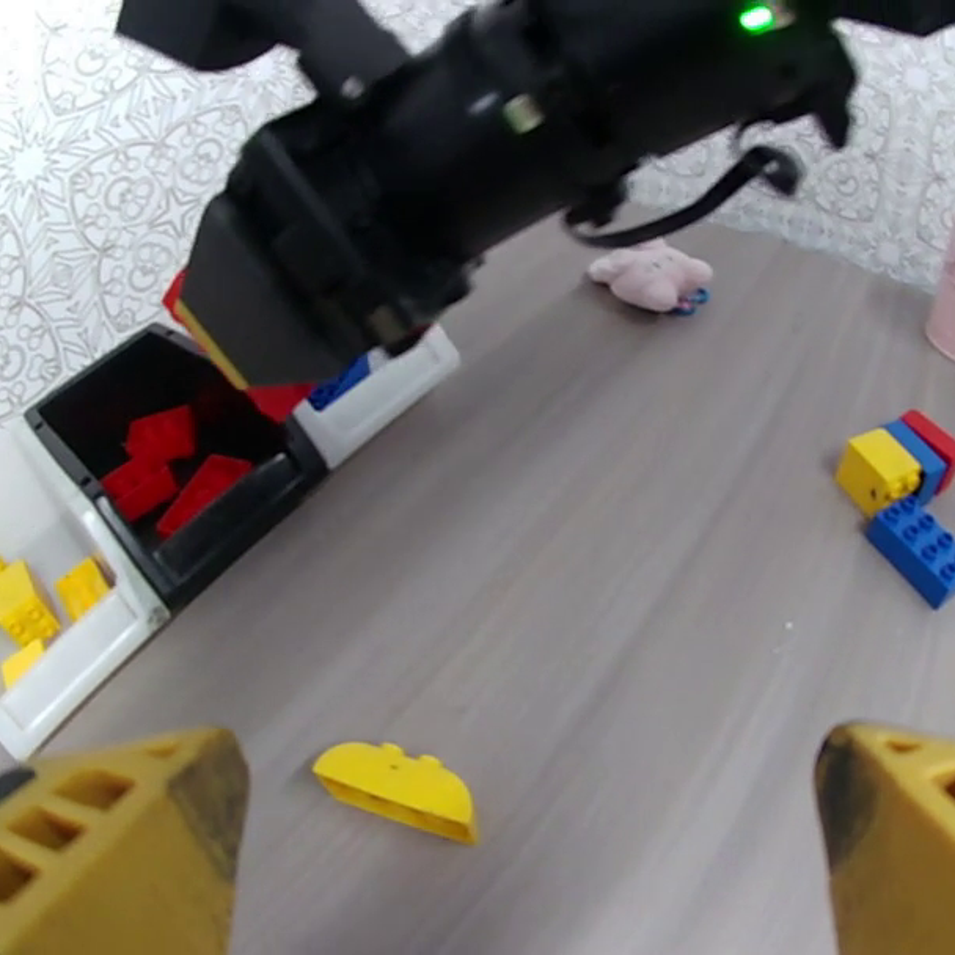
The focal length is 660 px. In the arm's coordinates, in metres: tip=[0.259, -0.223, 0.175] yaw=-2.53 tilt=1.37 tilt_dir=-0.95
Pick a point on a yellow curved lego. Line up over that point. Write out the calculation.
Yellow curved lego: pixel (396, 790)
Spot straight below the gripper: (543, 930)
Error right in the picture ≈ -0.053 m
Error up in the picture ≈ 0.050 m
Picture right, in the arm's axes = (cos(yaw), sin(yaw)) = (cos(-2.53), sin(-2.53)) = (-0.819, -0.574)
Picture up, in the arm's axes = (-sin(yaw), cos(yaw)) = (0.574, -0.819)
Move = error right · picture right + error up · picture up = -0.053 · (-0.819, -0.574) + 0.050 · (0.574, -0.819) = (0.072, -0.011) m
Target = tip + move = (0.259, -0.223) + (0.072, -0.011) = (0.331, -0.234) m
Distance to move = √(0.072² + (-0.011)²) = 0.073 m
Already lined up (within 0.02 m)? 0.073 ≥ 0.02, so no
